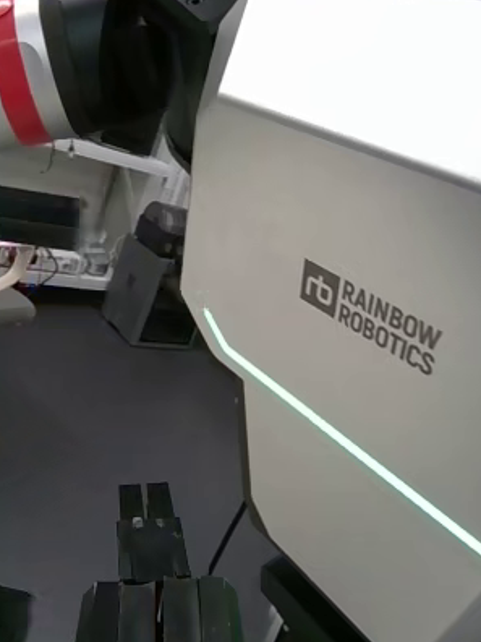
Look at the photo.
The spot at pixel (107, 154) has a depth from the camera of 321.4 centimeters.
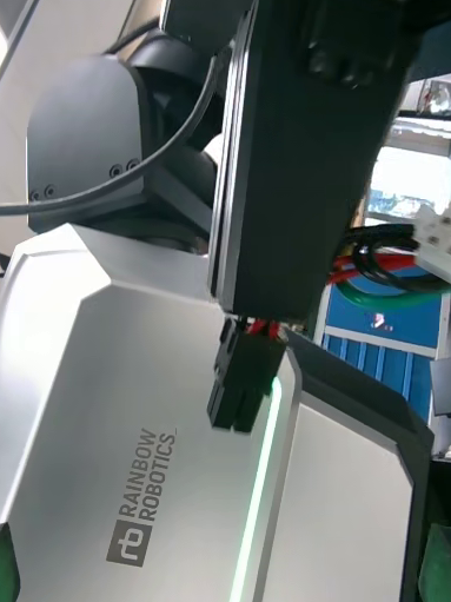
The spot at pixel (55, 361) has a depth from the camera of 20.5 centimeters.
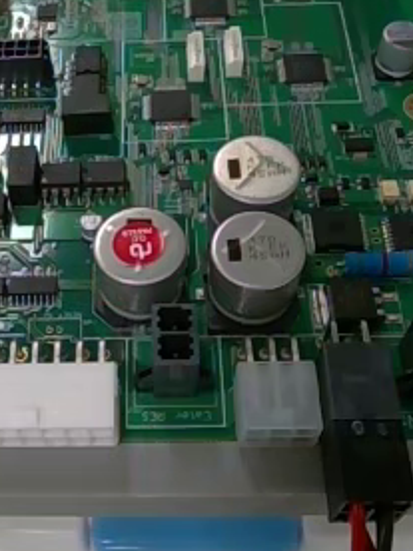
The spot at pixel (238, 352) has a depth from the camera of 15.7 centimeters.
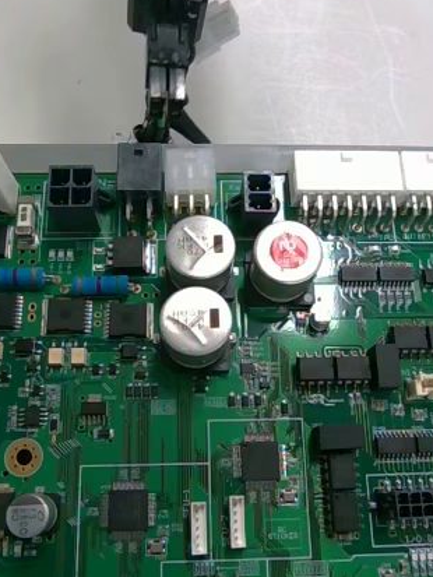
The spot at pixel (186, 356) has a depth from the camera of 13.2 centimeters.
